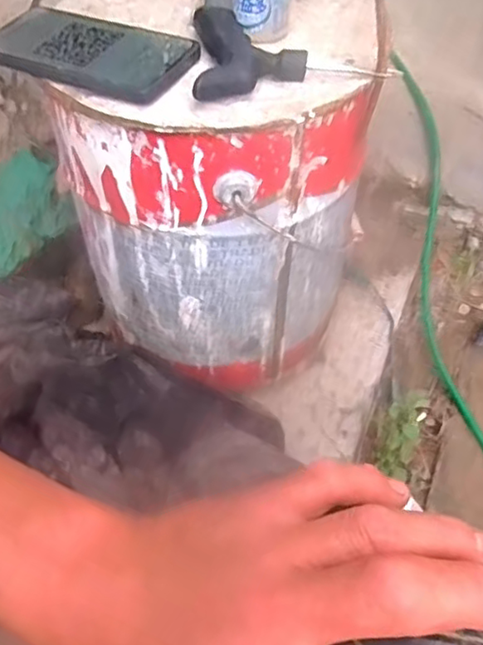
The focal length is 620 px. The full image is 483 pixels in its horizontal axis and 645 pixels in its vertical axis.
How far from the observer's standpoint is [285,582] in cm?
21.0

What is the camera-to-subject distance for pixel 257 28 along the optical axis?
1.571 feet

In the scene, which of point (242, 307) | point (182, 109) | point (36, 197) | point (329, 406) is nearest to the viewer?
point (182, 109)

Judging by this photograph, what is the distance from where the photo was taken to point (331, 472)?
250 mm

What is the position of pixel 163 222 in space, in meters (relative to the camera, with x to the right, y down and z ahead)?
(-0.062, -0.079, 0.492)

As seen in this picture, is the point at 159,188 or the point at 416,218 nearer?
the point at 159,188

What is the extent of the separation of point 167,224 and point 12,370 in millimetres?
320

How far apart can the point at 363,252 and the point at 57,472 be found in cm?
47.3

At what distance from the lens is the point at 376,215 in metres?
0.837

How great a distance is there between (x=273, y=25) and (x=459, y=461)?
46.5 centimetres

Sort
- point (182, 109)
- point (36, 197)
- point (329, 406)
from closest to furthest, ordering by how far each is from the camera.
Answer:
1. point (182, 109)
2. point (329, 406)
3. point (36, 197)

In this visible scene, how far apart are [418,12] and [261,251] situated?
2.270ft

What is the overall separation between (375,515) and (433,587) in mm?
33

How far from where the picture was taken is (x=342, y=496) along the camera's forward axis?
24.7 cm

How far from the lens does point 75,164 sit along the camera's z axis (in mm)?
510

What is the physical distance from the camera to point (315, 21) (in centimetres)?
51.4

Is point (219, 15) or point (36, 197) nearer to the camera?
point (219, 15)

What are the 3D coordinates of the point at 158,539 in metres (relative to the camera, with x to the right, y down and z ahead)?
(-0.032, 0.085, 0.238)

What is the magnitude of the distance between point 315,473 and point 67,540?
0.101m

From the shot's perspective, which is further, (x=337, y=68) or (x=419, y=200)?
(x=419, y=200)

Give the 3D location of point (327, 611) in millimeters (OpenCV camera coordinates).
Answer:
(28, 95, 203)

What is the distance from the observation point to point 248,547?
0.227 meters

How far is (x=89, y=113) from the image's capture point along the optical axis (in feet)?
1.445
